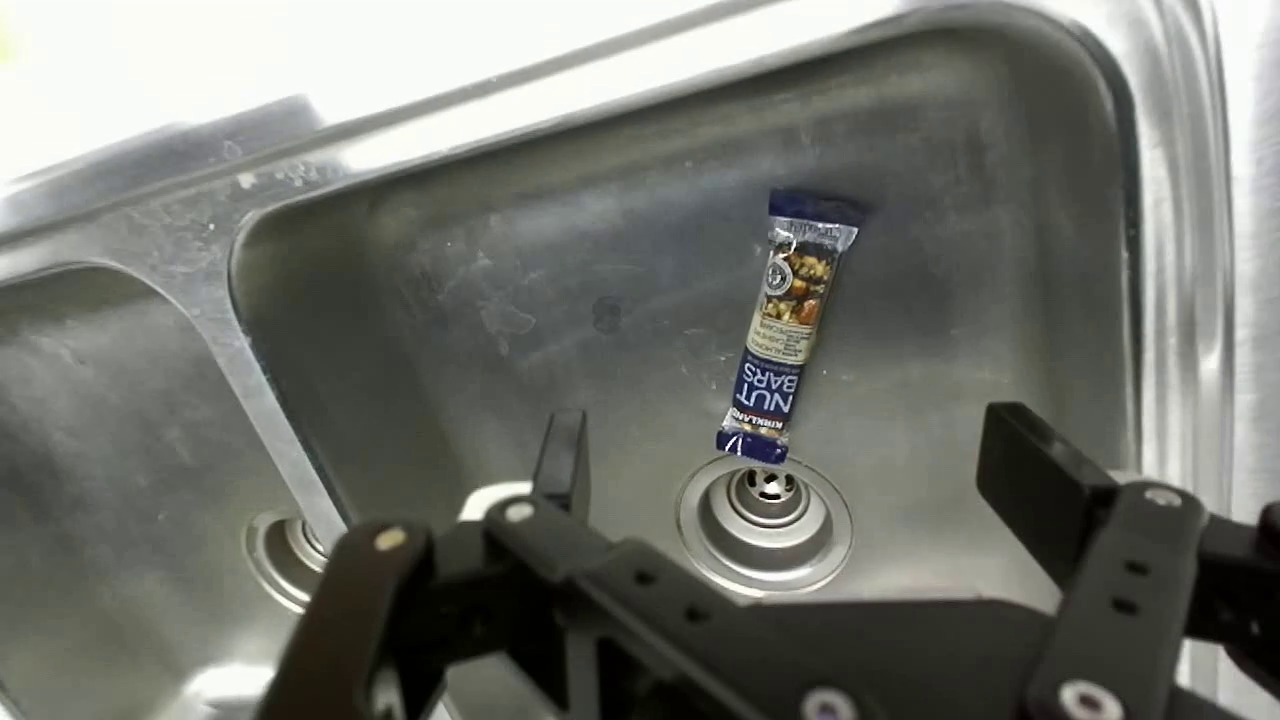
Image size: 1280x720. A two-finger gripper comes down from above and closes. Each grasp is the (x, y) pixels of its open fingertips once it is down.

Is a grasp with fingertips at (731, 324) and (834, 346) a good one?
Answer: Yes

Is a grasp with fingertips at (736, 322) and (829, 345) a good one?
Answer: Yes

